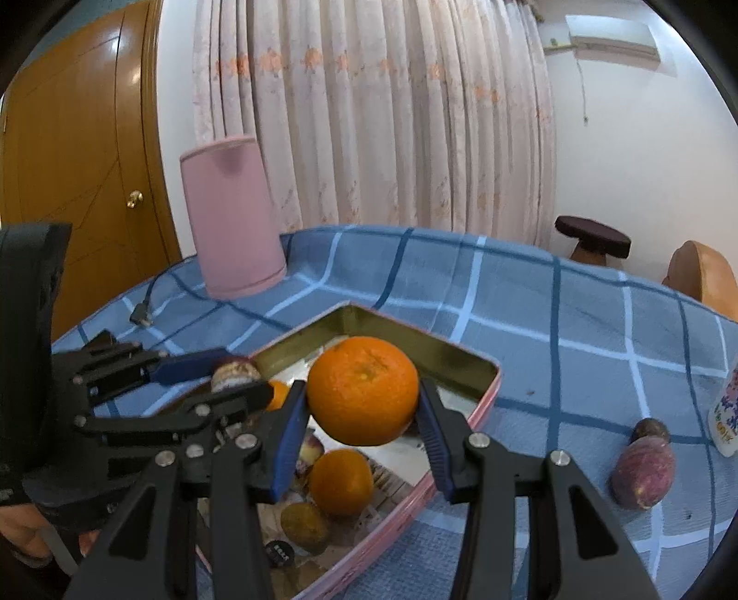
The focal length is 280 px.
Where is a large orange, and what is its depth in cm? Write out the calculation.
Position in the image: (362, 384)
Opposite edges: (306, 391), (418, 391)
Span in pixels = 418 - 306 = 112 px
Physical span ≈ 4.2 cm
Depth = focal length * physical span / span in pixels = 280 * 4.2 / 112 = 10.5 cm
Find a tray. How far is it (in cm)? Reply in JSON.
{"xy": [467, 380], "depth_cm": 19.2}
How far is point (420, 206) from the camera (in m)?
1.325
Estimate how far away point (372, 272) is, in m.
0.373
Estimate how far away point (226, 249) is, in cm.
35.0
